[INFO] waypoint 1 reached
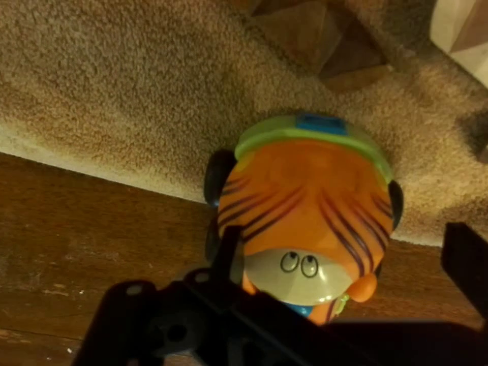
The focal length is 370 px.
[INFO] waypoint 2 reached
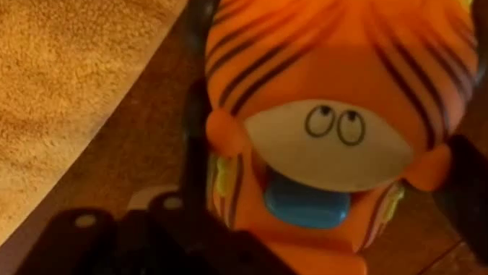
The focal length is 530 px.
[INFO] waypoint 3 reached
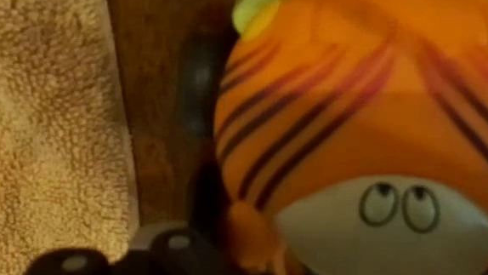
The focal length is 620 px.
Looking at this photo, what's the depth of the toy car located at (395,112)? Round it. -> 12 centimeters
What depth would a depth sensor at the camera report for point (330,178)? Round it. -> 12 centimeters
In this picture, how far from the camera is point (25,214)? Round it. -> 21 centimeters
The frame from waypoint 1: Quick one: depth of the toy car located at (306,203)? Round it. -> 15 centimeters
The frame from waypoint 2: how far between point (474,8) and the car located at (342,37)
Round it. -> 7 centimeters
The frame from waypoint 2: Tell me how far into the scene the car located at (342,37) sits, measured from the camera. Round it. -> 14 centimeters
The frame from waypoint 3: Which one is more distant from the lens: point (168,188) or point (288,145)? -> point (168,188)
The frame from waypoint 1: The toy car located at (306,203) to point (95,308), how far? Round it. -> 22 centimeters
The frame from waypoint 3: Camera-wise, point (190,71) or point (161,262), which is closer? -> point (161,262)
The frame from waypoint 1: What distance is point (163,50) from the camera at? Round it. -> 17 centimeters
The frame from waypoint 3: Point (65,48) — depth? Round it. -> 18 centimeters
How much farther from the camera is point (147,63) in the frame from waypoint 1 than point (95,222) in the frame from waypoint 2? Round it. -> 6 centimeters
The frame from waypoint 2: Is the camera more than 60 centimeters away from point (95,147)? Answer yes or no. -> no
